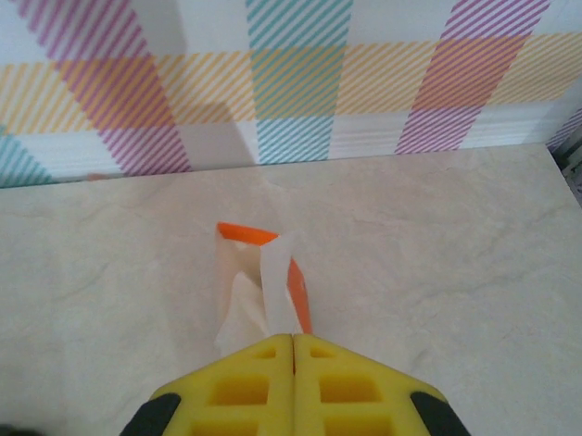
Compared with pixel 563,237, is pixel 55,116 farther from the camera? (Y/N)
N
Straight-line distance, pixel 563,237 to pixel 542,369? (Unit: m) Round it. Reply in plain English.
The distance of pixel 563,237 from pixel 542,369 is about 0.16 m.
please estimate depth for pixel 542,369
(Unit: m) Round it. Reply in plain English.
Pixel 542,369 lies at roughly 0.36 m from the camera.
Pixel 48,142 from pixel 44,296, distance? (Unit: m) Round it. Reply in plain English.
The straight-line distance between pixel 48,142 and pixel 44,296 is 0.17 m.
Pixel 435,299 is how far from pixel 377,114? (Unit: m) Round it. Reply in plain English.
Measured in 3D, the distance from pixel 377,114 to pixel 435,299 is 0.21 m.
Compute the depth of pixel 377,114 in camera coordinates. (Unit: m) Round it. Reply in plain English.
Seen from the camera, pixel 377,114 lies at a depth of 0.41 m.
